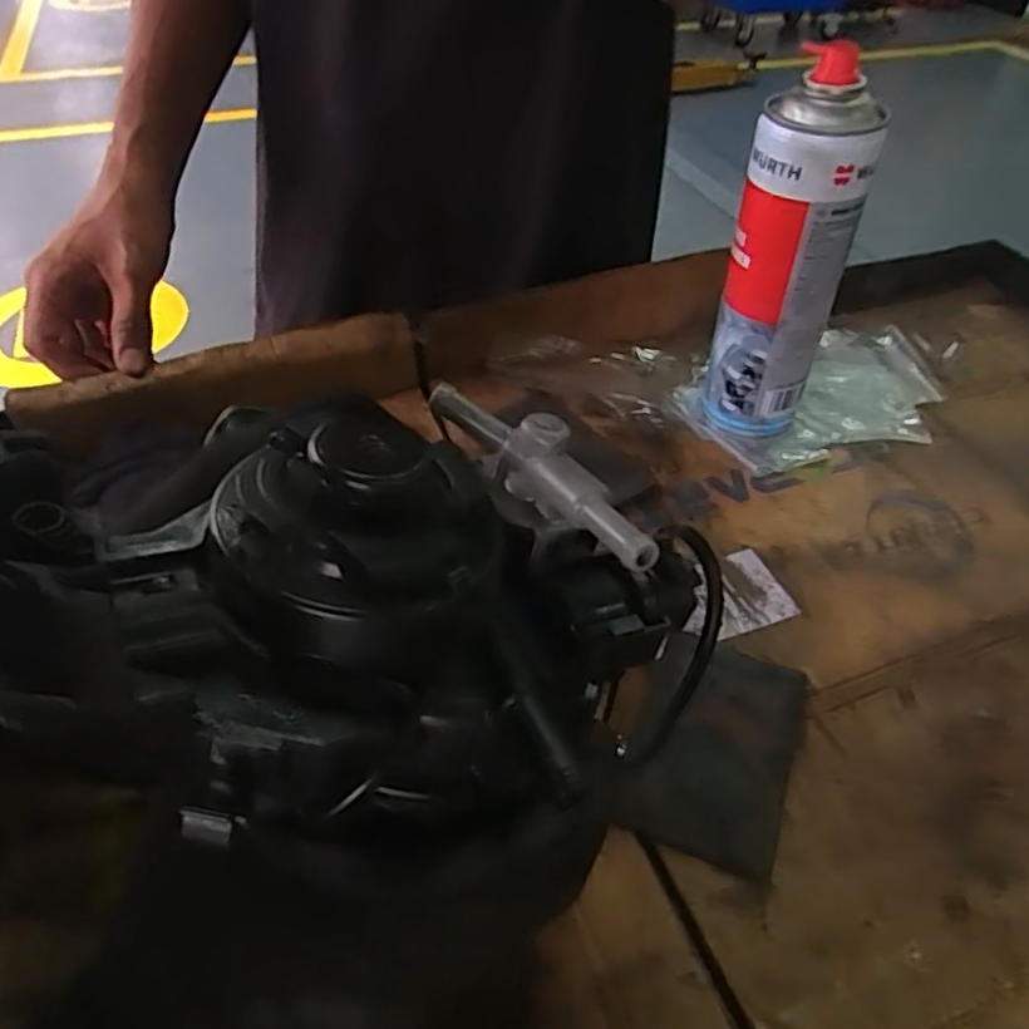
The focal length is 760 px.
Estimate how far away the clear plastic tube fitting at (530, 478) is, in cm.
20.1
